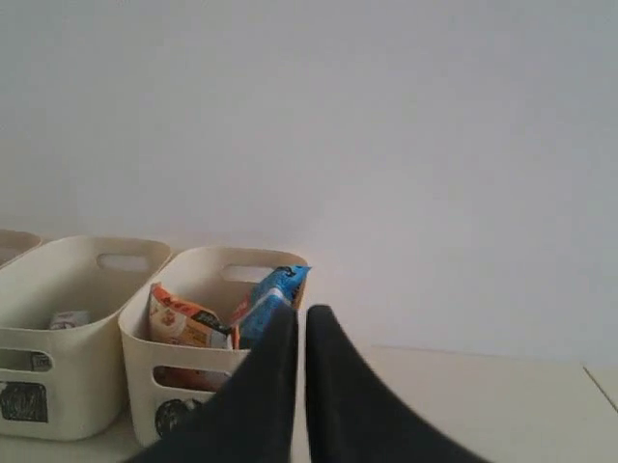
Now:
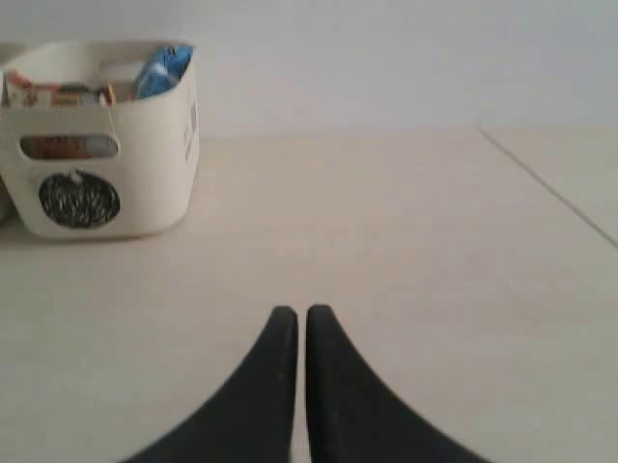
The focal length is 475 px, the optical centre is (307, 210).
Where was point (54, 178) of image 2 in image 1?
[172, 402]
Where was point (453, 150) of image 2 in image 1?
[558, 392]
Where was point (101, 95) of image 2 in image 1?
[229, 335]
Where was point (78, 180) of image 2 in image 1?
[192, 407]
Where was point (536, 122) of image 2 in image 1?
out of view
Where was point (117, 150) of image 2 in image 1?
hidden
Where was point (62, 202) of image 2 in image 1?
[173, 423]
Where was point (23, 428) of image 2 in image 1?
out of view
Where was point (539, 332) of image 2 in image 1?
out of view
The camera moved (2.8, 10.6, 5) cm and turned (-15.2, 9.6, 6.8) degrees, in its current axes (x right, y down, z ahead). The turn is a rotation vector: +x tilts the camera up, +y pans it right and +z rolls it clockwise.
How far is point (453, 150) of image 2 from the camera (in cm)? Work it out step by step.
In image 1: (558, 392)
Lens distortion: small
Corrected for the turn = (558, 392) rotated by (15.2, -9.6, -6.8) degrees = (464, 228)
Disparity in y = 228 - 150 = 78 px
Pixels from centre = 228 - 210 = 18 px
Depth = (focal length * move down - pixels from centre * move ahead) / disparity = (475 * 10.6 - 18 * 5) / 78 = (5035 - 90) / 78 = 4945 / 78 = 63.4 cm
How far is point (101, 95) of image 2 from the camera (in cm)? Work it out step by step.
In image 1: (229, 335)
Lens distortion: small
Corrected for the turn = (229, 335) rotated by (15.2, -9.6, -6.8) degrees = (157, 222)
Disparity in y = 222 - 95 = 127 px
Pixels from centre = 222 - 210 = 12 px
Depth = (focal length * move down - pixels from centre * move ahead) / disparity = (475 * 10.6 - 12 * 5) / 127 = (5035 - 60) / 127 = 4975 / 127 = 39.2 cm
